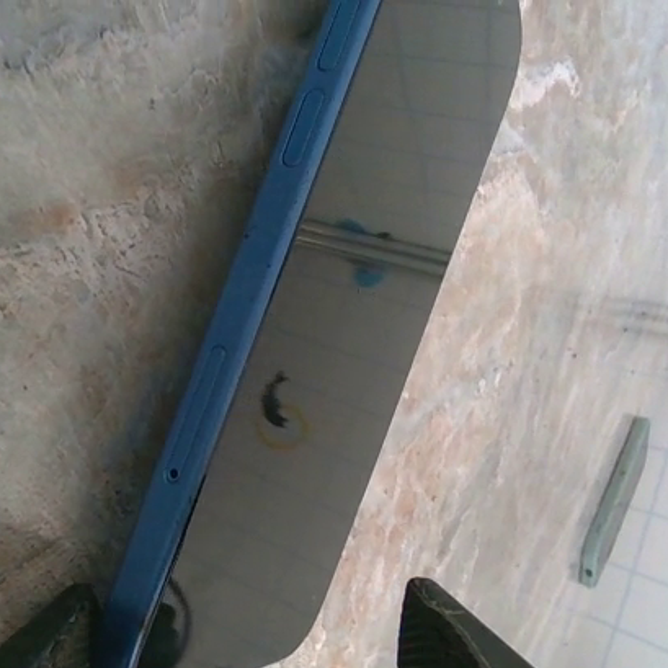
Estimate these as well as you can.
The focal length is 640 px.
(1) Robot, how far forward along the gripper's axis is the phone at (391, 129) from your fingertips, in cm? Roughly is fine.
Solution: 5 cm
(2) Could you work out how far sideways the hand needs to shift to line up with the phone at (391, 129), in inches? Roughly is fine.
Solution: 1 in right
